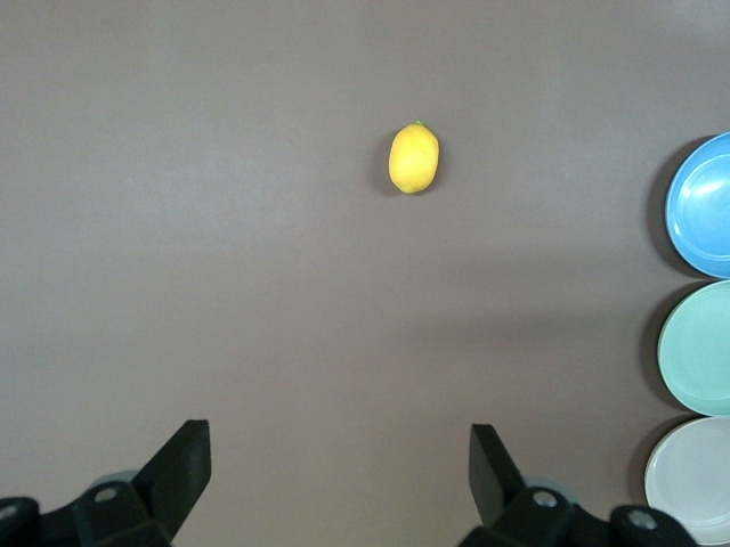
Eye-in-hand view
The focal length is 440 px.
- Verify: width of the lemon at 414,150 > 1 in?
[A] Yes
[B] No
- A
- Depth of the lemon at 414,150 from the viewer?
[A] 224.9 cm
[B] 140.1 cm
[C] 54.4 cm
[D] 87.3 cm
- C
